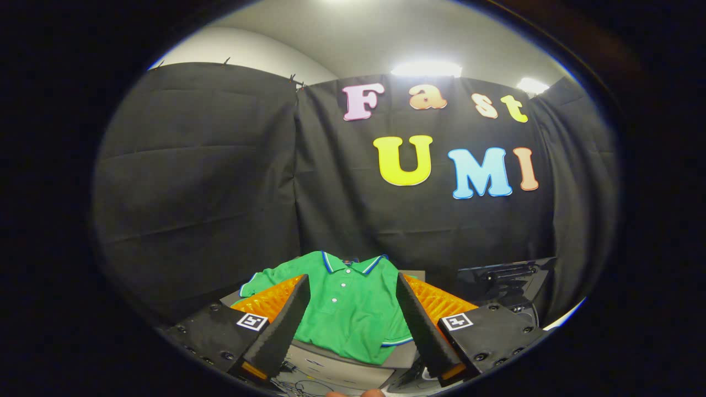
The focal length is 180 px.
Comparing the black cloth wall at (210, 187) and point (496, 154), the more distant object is point (496, 154).
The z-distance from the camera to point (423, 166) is 90.0 cm.
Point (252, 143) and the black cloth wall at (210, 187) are 32.5 cm apart.
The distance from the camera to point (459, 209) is 83.7 cm.
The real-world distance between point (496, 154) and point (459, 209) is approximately 44.9 cm.
